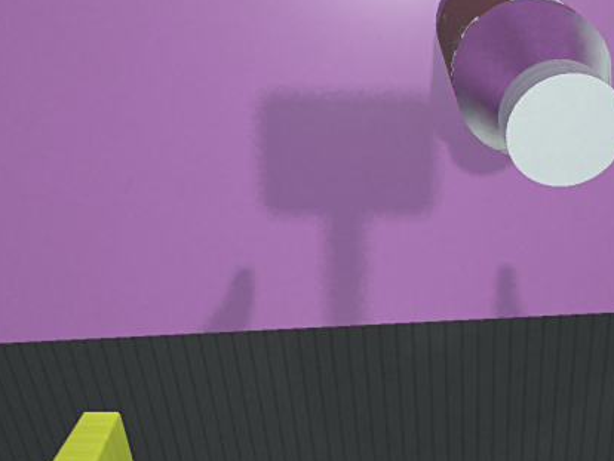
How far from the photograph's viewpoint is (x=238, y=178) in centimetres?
32.0

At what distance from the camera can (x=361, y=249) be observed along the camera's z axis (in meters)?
0.333

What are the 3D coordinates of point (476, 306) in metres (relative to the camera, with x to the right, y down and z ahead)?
(0.087, 0.039, 0.342)

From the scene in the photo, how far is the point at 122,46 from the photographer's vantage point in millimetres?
295

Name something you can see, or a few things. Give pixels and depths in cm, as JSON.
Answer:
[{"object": "bottle", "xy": [530, 76], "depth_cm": 16.0}]

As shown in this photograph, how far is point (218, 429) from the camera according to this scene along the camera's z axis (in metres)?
1.590

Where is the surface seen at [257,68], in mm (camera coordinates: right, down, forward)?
(-21, -70, 293)

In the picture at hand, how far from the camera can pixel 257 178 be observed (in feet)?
1.048

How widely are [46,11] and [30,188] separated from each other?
0.086 metres

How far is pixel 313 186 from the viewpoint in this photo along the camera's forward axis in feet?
1.044

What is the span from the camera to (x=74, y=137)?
1.045ft

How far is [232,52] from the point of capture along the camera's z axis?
291 mm
